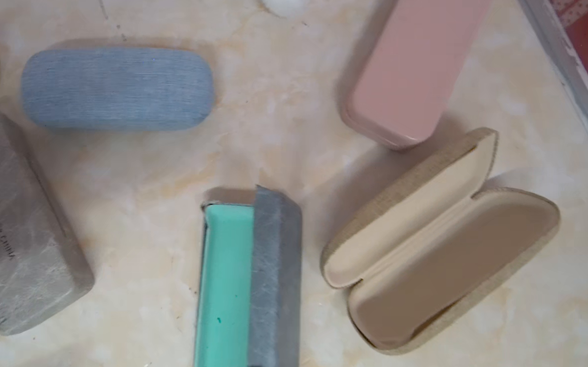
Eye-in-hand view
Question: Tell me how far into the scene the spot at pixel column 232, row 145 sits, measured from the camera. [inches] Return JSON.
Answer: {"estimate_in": 11.8}

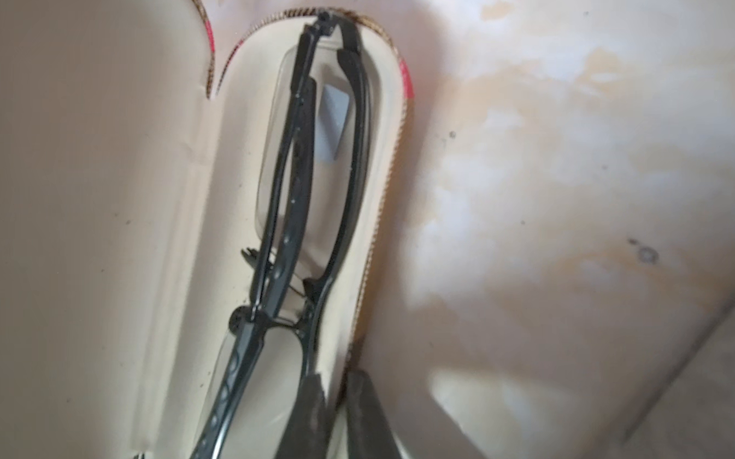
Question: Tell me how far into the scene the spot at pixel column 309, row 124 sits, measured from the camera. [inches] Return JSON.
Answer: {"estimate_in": 3.9}

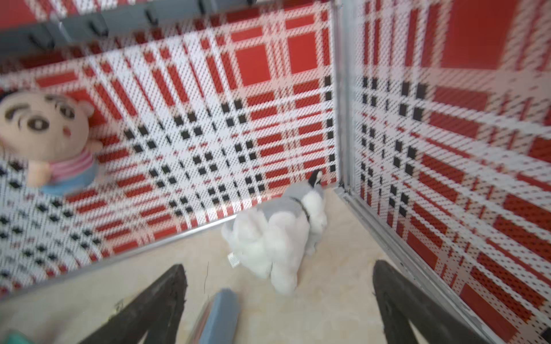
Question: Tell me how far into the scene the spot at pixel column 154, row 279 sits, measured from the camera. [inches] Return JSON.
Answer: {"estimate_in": 17.2}

